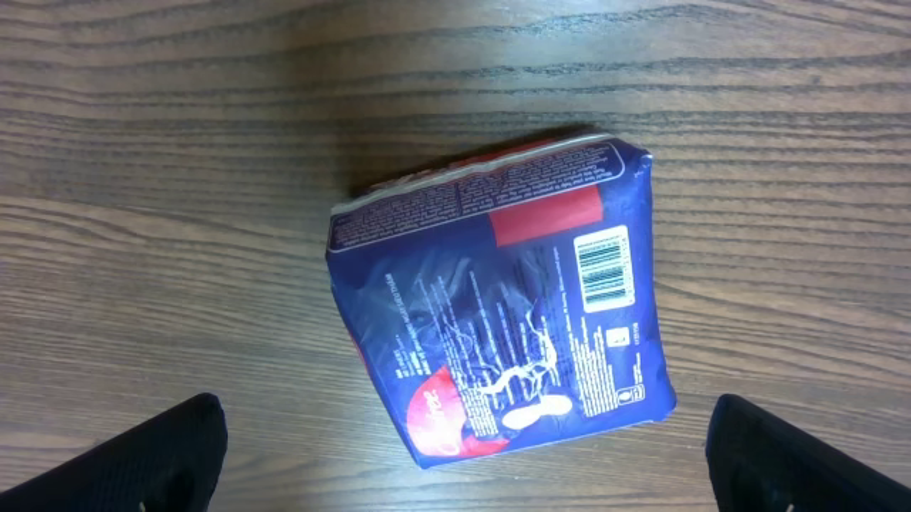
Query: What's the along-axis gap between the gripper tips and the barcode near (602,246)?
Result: 7.5 cm
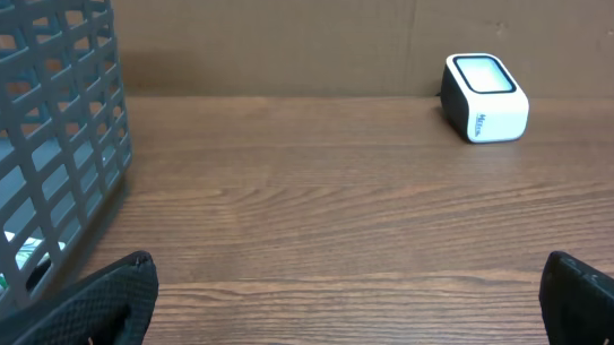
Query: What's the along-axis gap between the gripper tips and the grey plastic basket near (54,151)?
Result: 15.2 cm
